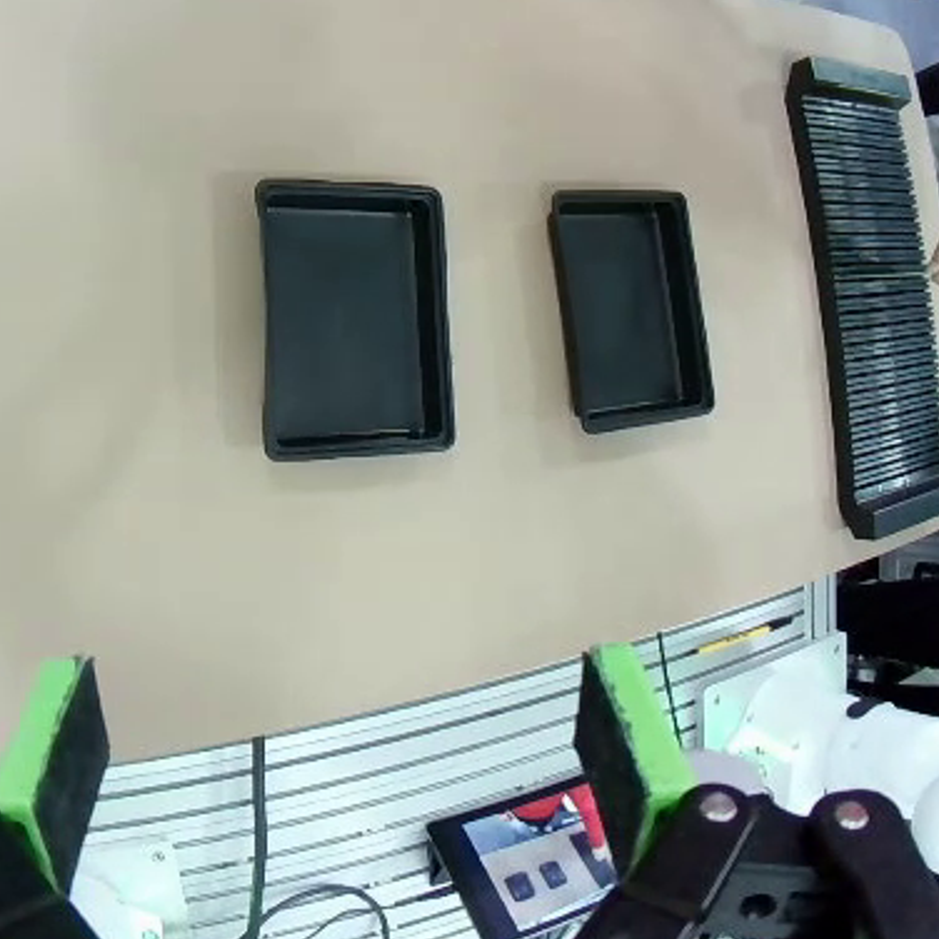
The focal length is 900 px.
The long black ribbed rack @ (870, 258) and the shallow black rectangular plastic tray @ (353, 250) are 56 centimetres apart.
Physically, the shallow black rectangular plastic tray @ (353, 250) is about 19 centimetres in length.
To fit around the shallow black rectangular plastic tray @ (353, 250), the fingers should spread 13 centimetres.
